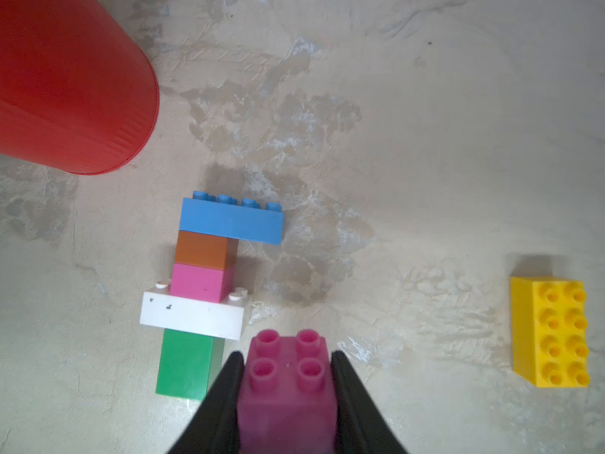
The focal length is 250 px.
[request] What's the depth of the magenta square studded brick seen at (289, 392) in this frame? Give it in m.
[reply] 0.075 meters
[request] Tell which is farther away: the yellow oblong brick seen at (548, 331) or the point at (297, 413).
[reply] the yellow oblong brick seen at (548, 331)
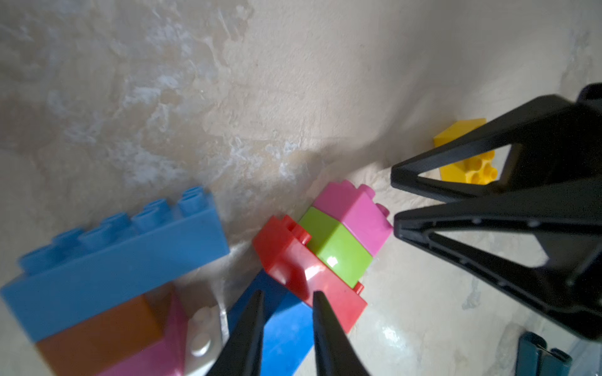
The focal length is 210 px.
[request] What's the depth of the red brick seen at (306, 270) in this frame? Give it in m.
[reply] 0.096 meters
[request] Tell which is farther away: the lime brick seen at (335, 254) or the yellow brick seen at (468, 166).
[reply] the yellow brick
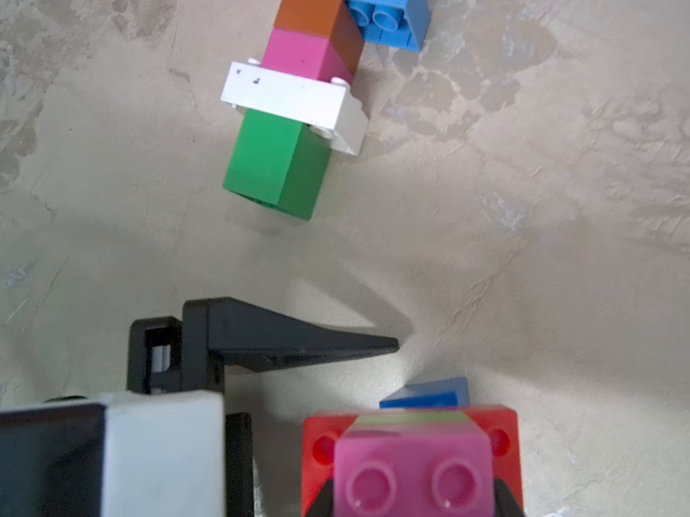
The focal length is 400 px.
[request] What's the depth of the point at (575, 476) in this frame? Give it in m.
[reply] 0.161 meters
[request] Tell which is farther away: the point at (144, 58) or the point at (245, 314).
[reply] the point at (144, 58)
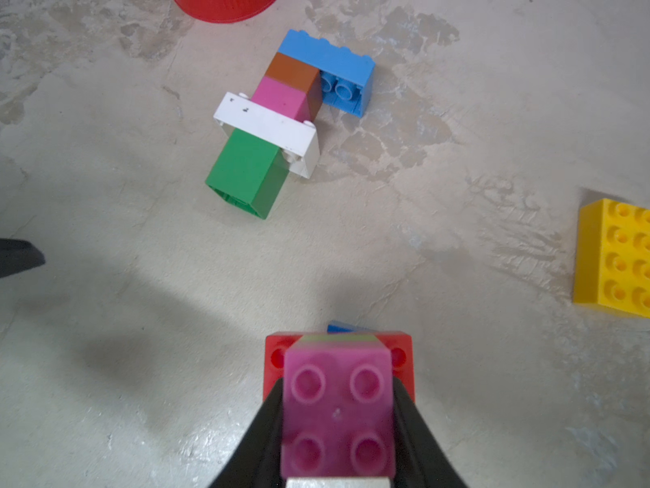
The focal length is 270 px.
[request] What's the depth of the point at (117, 407) in this frame? Give it in m.
[reply] 0.180 meters
[request] Tell which is farther away: the point at (220, 323) or the pink brick seen at (337, 426).
[reply] the point at (220, 323)
